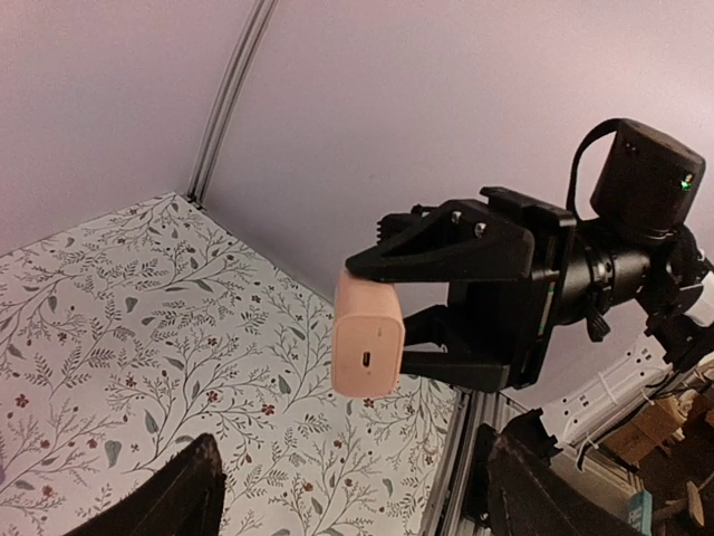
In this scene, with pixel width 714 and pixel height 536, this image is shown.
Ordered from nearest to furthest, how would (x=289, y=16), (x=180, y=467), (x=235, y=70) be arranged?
(x=180, y=467), (x=289, y=16), (x=235, y=70)

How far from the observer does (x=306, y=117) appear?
2.151ft

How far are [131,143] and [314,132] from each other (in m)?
0.328

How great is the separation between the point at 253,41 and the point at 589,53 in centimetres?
58.7

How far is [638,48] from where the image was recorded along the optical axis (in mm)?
407

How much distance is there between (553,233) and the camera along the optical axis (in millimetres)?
160

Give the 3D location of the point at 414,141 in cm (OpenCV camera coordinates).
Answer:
(9.9, -20.0, 60.1)

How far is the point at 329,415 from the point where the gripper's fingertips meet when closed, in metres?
0.444

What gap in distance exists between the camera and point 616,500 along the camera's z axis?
583 mm

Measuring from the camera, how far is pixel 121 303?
47.4 cm

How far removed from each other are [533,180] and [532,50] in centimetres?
20.7

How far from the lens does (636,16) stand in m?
0.388

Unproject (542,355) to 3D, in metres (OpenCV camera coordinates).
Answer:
(0.100, 0.049, 0.181)

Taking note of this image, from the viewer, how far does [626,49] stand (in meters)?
0.416

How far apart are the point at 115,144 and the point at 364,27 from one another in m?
0.457

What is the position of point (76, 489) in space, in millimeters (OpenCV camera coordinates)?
(-281, 229, 266)

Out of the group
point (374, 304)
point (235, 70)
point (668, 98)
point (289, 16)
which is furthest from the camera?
point (235, 70)

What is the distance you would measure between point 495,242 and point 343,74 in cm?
55.5

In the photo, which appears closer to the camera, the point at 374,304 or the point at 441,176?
the point at 374,304

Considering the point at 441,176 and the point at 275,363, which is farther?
the point at 441,176

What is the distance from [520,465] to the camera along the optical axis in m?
0.074

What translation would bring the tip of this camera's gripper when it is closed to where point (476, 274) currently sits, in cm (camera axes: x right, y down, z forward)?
(5.2, -4.8, 6.3)

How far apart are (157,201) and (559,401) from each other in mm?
782

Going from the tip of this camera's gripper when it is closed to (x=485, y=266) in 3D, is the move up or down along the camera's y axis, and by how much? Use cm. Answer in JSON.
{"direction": "up", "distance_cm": 5.1}

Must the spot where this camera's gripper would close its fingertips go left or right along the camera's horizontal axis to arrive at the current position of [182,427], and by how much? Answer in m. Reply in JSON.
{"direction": "left", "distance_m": 0.202}

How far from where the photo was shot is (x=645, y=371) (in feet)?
1.236

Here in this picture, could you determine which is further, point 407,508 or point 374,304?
point 407,508
